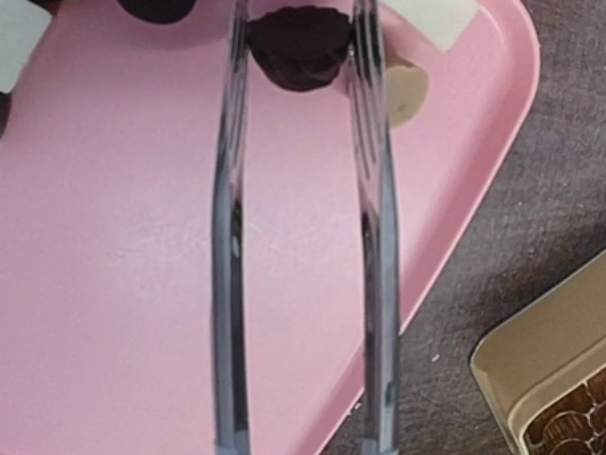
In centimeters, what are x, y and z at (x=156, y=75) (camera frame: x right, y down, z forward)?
(-4.6, -4.9, 13.2)

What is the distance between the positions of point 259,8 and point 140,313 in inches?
4.90

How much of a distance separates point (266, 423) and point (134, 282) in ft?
0.359

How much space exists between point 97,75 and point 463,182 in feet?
0.450

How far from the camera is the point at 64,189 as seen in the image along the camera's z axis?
0.468 feet

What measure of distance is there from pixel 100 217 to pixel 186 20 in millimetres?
75

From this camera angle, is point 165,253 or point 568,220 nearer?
point 165,253

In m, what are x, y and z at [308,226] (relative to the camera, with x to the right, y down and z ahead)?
(0.002, 0.000, 0.170)

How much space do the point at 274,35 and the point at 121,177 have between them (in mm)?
73

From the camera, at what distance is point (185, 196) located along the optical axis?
15.4cm

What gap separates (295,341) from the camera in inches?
7.72

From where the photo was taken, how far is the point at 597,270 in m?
0.208

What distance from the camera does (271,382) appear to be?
0.677 feet

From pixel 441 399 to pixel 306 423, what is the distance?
8.5 centimetres

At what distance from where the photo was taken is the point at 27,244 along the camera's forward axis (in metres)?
0.148

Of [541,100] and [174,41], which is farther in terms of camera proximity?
[541,100]

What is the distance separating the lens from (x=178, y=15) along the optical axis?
4.30 inches

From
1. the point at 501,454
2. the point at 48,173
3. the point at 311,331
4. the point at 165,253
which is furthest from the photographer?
the point at 501,454

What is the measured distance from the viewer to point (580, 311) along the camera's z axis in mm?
198

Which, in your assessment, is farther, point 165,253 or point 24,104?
point 165,253

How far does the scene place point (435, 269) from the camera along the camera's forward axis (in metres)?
0.176

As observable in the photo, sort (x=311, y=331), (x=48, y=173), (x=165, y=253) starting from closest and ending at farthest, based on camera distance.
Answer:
(x=48, y=173), (x=165, y=253), (x=311, y=331)

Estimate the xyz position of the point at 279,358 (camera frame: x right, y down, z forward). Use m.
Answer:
(-0.011, 0.060, 0.200)
